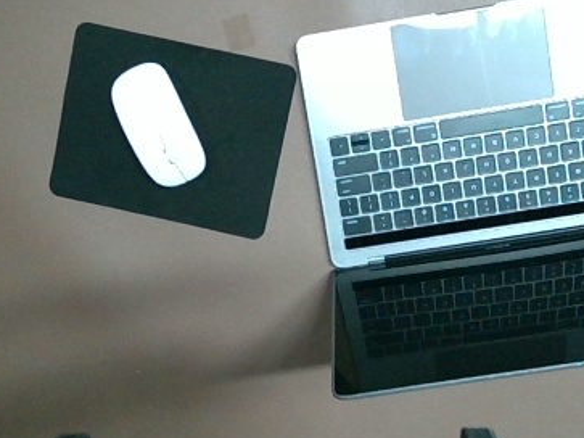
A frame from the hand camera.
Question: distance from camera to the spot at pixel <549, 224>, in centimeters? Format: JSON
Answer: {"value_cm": 55.3}

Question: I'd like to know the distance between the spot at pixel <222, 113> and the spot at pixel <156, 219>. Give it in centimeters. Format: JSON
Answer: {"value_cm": 11.6}

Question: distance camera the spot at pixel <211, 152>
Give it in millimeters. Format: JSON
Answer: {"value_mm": 574}

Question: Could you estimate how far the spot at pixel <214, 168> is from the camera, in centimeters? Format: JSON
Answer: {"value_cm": 57.5}

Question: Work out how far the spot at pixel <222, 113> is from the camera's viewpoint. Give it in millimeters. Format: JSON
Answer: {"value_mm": 568}

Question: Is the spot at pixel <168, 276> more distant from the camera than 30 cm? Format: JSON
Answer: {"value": true}

